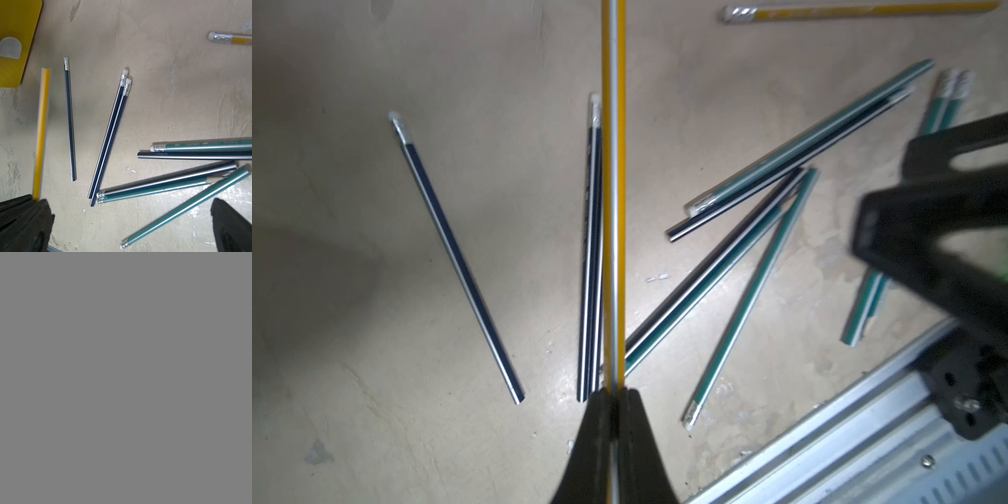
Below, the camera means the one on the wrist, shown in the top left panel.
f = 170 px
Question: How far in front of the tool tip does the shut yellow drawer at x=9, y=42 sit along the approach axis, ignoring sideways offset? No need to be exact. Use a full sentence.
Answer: The approach depth from the fingertips to the shut yellow drawer at x=9, y=42 is about 0.26 m.

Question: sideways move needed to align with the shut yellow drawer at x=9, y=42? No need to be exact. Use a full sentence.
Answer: Lining my fingers up with the shut yellow drawer at x=9, y=42 takes a sideways move of 0.22 m to the left.

